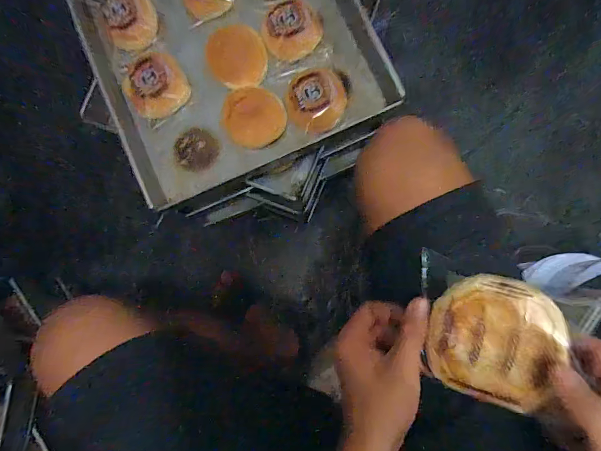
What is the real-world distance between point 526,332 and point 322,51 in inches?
19.68

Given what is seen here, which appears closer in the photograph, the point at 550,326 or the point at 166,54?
the point at 550,326

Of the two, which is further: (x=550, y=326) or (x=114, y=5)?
(x=114, y=5)

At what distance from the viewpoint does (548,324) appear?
0.262 m

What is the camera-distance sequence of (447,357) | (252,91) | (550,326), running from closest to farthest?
(550,326) < (447,357) < (252,91)

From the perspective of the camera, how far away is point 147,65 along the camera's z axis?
57.4cm

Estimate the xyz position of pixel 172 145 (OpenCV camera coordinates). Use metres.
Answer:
(-0.208, -0.130, 0.577)

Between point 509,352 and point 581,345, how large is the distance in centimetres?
6.5

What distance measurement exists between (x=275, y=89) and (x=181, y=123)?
163 mm

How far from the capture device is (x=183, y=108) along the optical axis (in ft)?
1.915

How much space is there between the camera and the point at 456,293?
0.934 feet

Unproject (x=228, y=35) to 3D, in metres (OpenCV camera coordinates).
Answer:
(-0.121, -0.322, 0.599)

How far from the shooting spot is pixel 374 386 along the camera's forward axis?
296 mm

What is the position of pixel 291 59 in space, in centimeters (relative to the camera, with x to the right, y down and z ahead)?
(-1.4, -27.4, 58.2)

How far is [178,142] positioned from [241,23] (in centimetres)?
23.4

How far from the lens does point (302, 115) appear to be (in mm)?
552

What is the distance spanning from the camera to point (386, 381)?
295 mm

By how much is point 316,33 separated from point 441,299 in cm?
47.3

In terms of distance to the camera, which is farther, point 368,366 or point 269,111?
point 269,111

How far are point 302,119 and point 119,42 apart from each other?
33.5 cm

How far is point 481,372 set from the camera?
27.6cm

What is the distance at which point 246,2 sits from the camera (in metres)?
0.603

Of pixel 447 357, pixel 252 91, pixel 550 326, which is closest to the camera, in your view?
pixel 550 326
